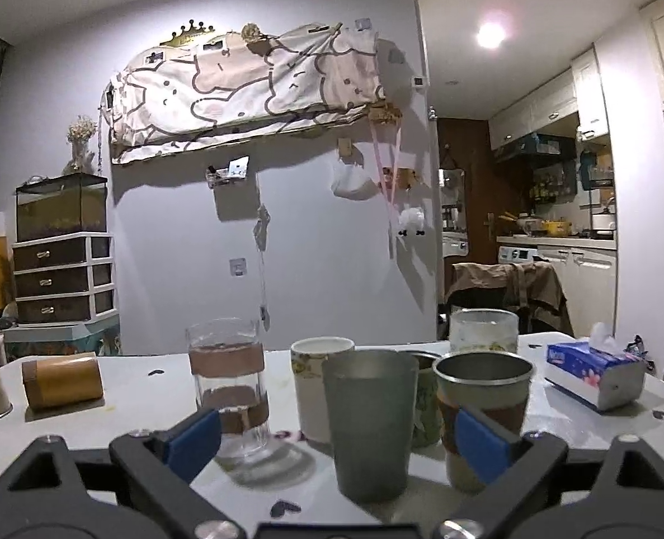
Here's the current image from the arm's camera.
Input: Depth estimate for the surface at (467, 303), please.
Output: 1.38 m
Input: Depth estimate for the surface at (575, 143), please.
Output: 2.76 m
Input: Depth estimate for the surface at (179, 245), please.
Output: 1.40 m
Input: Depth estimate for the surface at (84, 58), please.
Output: 1.35 m
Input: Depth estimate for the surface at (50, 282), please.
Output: 1.17 m
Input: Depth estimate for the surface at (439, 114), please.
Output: 3.42 m
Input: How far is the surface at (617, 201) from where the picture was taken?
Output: 1.75 m
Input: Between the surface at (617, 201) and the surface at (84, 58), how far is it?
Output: 2.54 m
